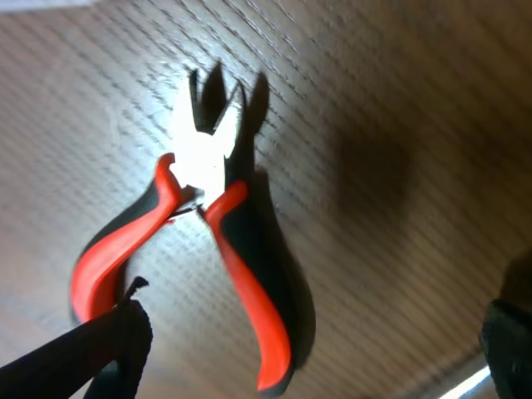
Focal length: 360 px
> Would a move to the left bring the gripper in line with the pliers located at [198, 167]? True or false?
true
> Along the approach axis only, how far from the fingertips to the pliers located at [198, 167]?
approx. 1.5 cm
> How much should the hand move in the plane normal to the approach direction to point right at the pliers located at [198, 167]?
left 2.9 cm, then up 4.0 cm
